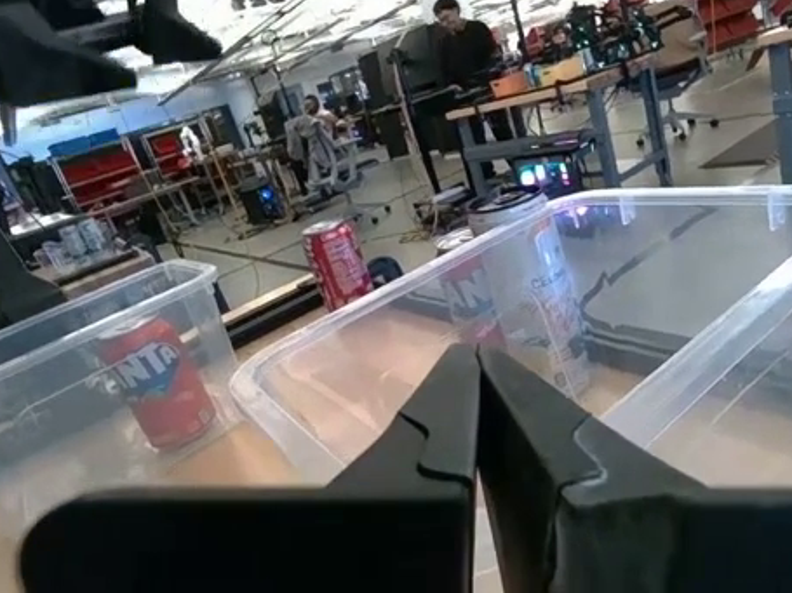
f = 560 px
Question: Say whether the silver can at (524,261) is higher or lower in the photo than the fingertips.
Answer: higher

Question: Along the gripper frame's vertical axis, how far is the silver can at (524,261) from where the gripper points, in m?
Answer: down: 0.066

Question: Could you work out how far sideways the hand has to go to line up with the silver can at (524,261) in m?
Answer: right: 0.056

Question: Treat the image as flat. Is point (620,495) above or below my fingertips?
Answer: below

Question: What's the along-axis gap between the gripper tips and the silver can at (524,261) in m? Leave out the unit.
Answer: 0.265

